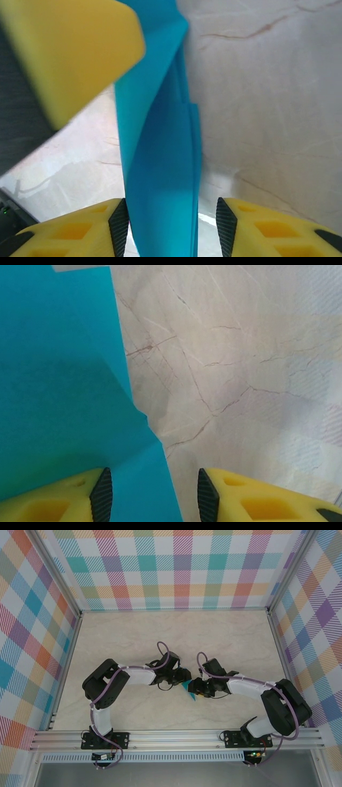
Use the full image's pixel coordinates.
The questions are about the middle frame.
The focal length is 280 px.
> What tool-frame translation puts the tip on the paper at x=23, y=384?
[1] 1.3 in right, then 1.6 in down, then 0.3 in back
[2] 1.3 in right, then 1.6 in up, then 0.3 in back
[3] 1.3 in left, then 1.6 in up, then 0.3 in back
[4] 1.3 in left, then 1.6 in down, then 0.3 in back
3
